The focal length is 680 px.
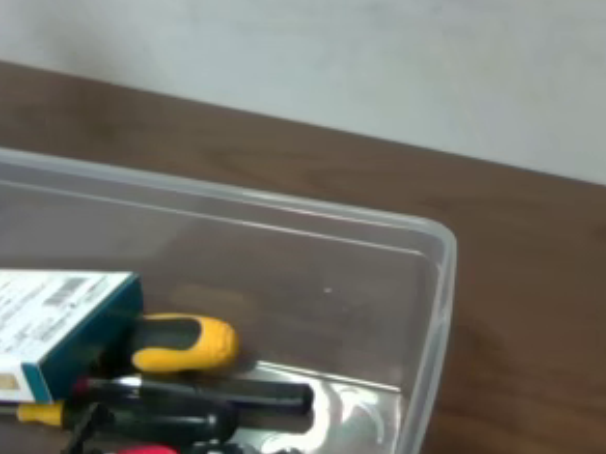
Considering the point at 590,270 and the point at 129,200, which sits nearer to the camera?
the point at 129,200

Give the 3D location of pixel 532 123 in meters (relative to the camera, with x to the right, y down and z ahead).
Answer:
(0.198, -0.091, 0.562)

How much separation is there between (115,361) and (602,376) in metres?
0.258

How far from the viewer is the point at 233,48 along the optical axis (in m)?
0.659

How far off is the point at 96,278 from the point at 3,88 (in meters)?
0.455

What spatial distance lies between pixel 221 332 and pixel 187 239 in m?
0.049

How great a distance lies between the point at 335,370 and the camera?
362 millimetres

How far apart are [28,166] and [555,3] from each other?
39.2cm

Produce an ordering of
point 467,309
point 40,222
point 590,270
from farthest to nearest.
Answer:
point 590,270 > point 467,309 > point 40,222

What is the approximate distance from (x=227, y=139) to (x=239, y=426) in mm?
353

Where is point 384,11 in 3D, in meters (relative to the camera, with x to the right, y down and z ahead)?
(0.071, -0.183, 0.575)

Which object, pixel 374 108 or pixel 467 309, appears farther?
pixel 374 108

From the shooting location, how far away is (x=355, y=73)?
0.614 metres

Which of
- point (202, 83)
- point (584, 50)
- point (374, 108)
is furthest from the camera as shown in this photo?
point (202, 83)

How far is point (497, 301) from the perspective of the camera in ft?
1.378

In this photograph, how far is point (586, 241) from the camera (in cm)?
48.7

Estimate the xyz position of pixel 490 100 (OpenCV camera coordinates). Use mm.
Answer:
(162, -110, 569)

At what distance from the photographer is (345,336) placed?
34.7 cm

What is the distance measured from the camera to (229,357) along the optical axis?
1.139 ft

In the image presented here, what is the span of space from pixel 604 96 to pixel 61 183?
0.413 meters

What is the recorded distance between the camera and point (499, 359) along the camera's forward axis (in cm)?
37.1

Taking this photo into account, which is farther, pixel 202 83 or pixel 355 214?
pixel 202 83

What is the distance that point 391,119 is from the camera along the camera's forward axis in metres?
0.620
